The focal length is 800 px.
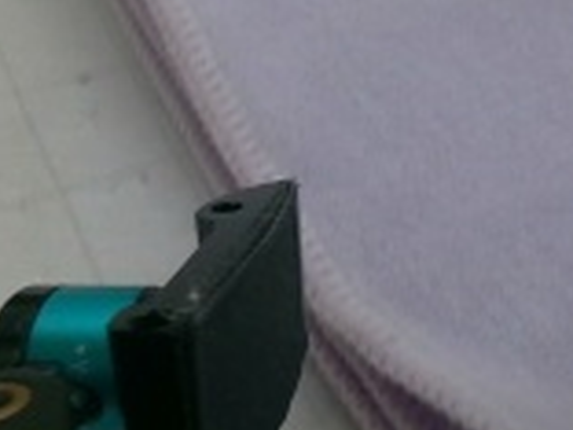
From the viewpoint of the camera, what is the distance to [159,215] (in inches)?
5.65

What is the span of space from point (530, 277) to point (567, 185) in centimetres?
2.9

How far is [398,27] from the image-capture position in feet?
0.547

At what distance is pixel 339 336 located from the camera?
103 millimetres

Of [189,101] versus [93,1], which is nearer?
[189,101]

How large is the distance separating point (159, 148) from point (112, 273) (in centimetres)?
2.7

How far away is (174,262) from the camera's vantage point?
0.139 metres

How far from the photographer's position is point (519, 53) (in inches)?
6.57

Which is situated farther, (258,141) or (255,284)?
(258,141)

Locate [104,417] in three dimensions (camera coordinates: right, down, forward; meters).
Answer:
(-0.016, 0.018, 0.078)

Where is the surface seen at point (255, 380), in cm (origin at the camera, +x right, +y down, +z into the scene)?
(-0.3, 1.6, 8.1)

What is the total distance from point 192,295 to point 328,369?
3.7 centimetres

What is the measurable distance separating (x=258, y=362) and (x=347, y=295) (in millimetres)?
30

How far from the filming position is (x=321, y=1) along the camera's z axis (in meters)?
0.168

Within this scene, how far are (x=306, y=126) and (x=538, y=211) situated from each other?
0.046m

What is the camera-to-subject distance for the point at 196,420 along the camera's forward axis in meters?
0.069

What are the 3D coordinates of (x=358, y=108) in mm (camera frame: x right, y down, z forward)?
(14, -20, 153)

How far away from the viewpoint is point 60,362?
0.080 m

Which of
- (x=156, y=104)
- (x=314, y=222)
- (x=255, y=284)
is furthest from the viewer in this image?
(x=156, y=104)

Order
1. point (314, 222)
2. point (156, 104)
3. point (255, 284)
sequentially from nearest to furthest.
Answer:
point (255, 284) → point (314, 222) → point (156, 104)

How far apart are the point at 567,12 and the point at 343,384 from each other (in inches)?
4.48

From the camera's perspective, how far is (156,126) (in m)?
0.155

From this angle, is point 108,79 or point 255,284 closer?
point 255,284
